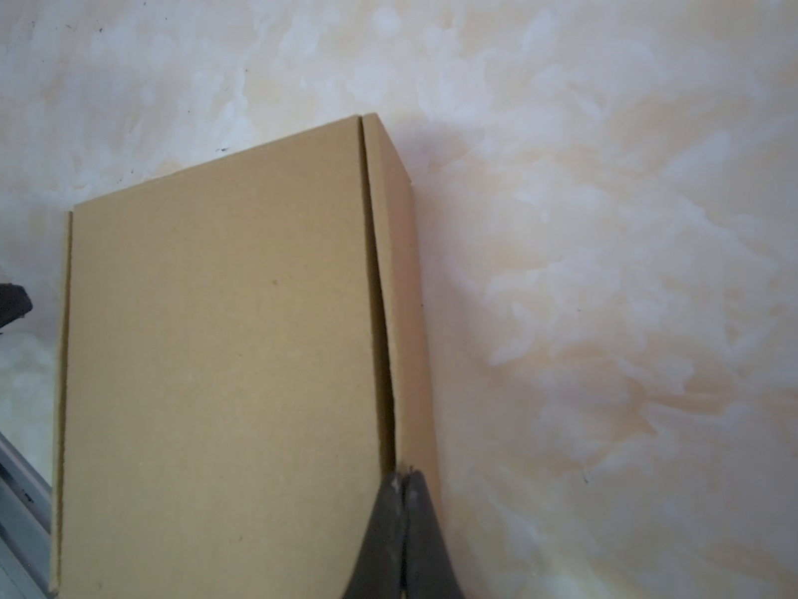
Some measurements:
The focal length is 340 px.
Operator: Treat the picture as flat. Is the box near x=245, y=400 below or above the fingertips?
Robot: above
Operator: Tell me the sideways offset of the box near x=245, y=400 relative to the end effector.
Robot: 5.4 centimeters to the left
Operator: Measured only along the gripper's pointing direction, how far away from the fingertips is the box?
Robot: approx. 2.6 centimeters
